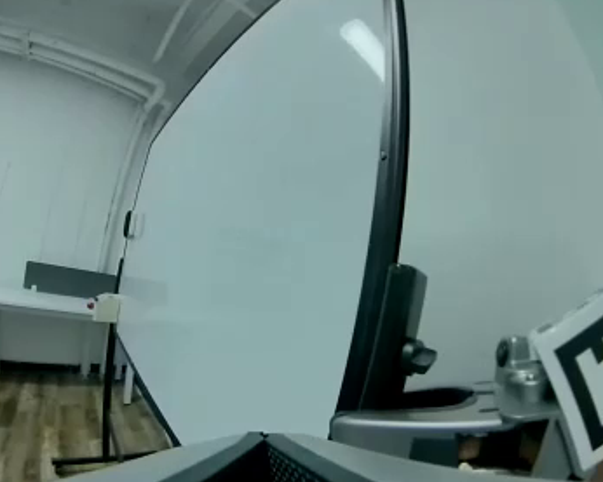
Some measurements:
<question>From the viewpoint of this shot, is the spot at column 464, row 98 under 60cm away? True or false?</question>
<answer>false</answer>
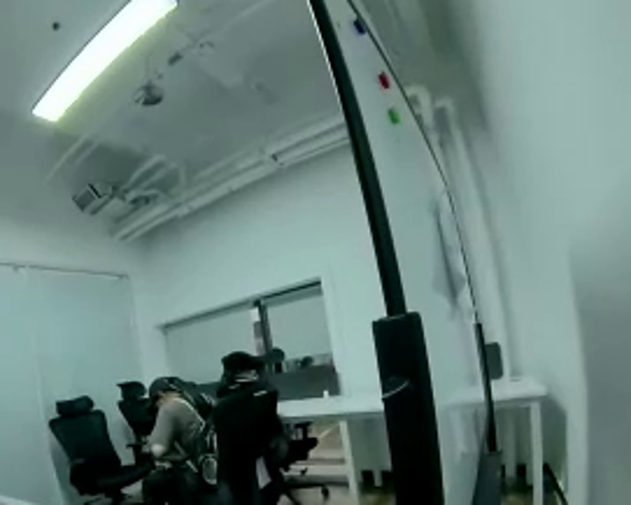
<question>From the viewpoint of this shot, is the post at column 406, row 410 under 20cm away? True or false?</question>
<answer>false</answer>
